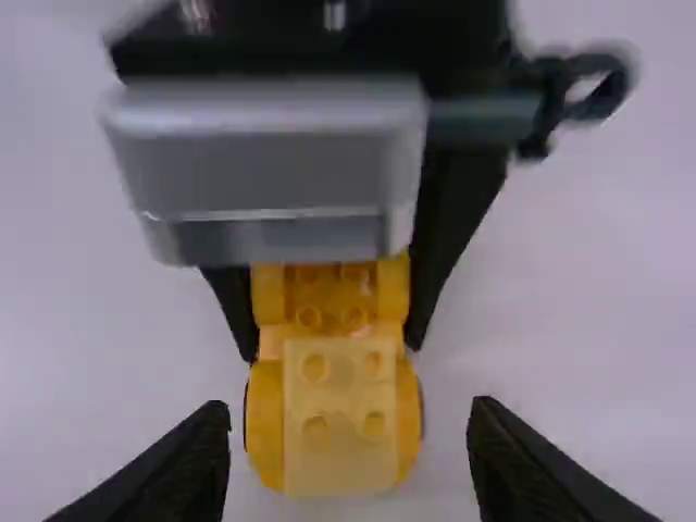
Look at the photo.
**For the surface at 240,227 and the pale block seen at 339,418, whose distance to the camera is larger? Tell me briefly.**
the pale block seen at 339,418

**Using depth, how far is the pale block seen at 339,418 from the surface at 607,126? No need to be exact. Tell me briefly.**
Somewhere around 20 centimetres.

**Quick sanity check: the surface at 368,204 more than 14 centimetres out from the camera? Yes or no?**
No.

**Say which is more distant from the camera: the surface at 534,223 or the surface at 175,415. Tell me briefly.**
Farther: the surface at 534,223

